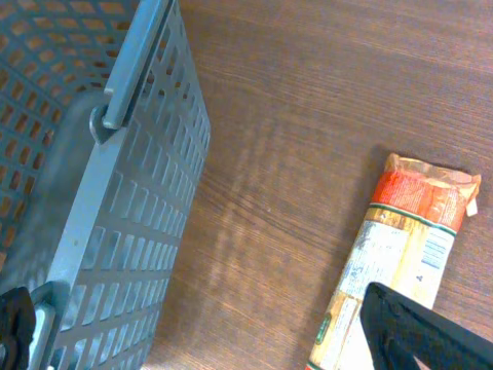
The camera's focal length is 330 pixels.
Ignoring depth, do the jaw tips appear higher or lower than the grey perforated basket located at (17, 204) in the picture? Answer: Lower.
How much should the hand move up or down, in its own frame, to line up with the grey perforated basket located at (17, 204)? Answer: Down 5.8 in.
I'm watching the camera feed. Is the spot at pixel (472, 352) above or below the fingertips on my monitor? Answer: Below.
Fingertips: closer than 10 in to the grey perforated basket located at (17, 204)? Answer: No.
